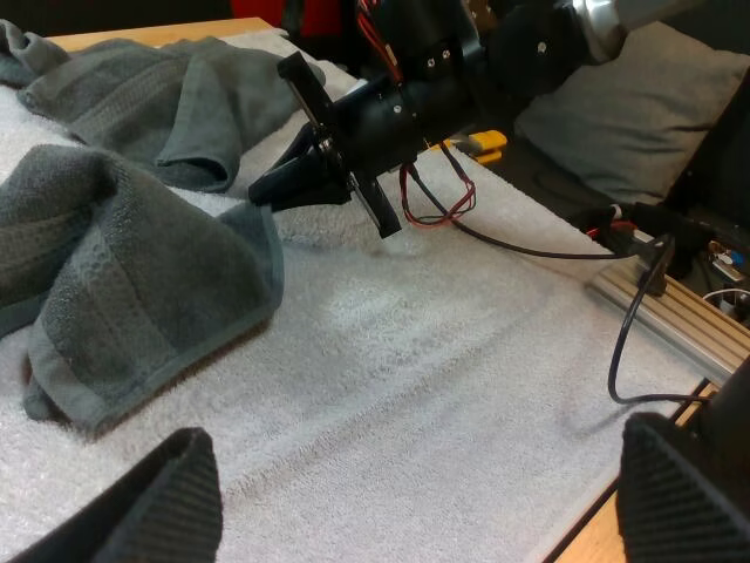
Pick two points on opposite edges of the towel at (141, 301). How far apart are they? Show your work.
Real size ≈ 14.1 cm
Endpoints: (141, 171), (141, 402)
Apparent size = 402 − 171 = 231 px
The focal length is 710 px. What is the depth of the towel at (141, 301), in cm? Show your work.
Depth = focal length × real size ÷ apparent size = 710 × 14.1 ÷ 231 = 43.3 cm
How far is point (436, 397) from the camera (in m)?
0.506
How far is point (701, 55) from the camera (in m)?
1.132
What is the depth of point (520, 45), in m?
0.432
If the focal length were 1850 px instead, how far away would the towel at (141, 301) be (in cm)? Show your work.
Depth = focal length × real size ÷ apparent size = 1850 × 14.1 ÷ 231 = 112.9 cm
